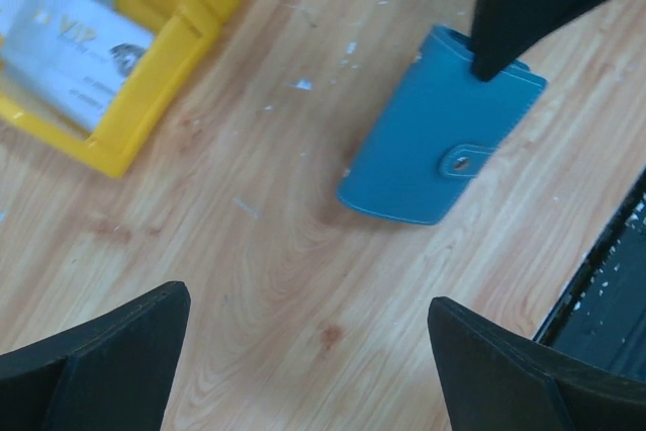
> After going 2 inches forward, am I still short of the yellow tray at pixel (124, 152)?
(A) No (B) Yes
(B) Yes
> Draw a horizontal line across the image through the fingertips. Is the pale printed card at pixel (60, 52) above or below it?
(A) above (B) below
(A) above
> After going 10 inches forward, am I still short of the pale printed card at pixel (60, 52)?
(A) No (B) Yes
(A) No
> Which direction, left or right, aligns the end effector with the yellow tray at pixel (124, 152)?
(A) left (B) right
(A) left
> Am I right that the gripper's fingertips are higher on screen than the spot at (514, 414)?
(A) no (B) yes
(B) yes
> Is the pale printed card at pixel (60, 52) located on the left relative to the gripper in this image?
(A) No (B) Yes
(B) Yes
